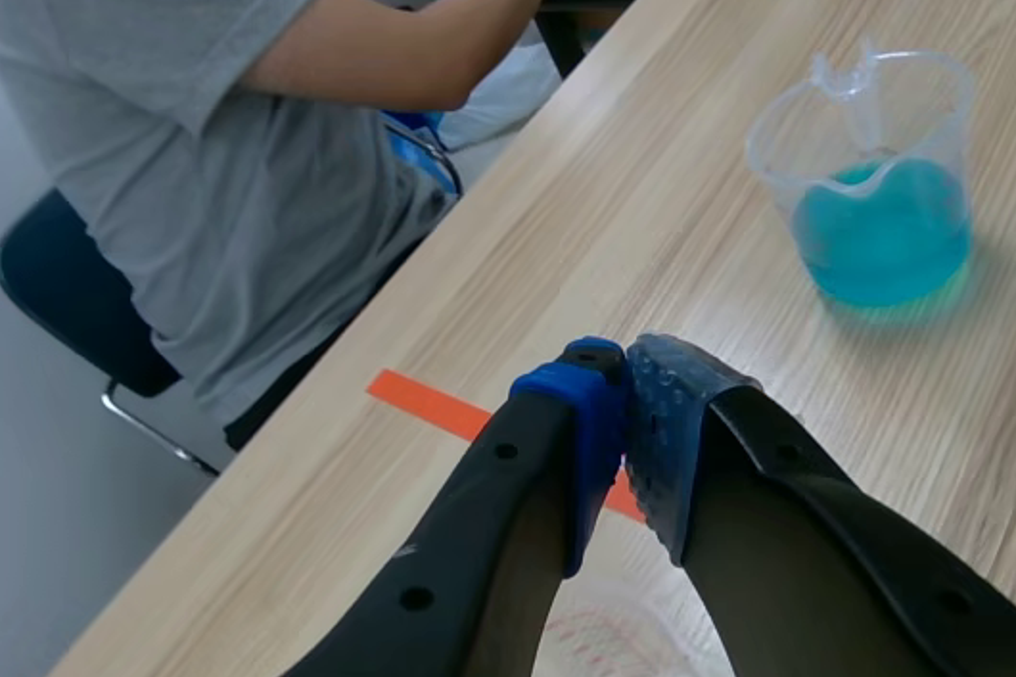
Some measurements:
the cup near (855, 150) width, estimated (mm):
83
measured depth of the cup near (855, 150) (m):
0.38
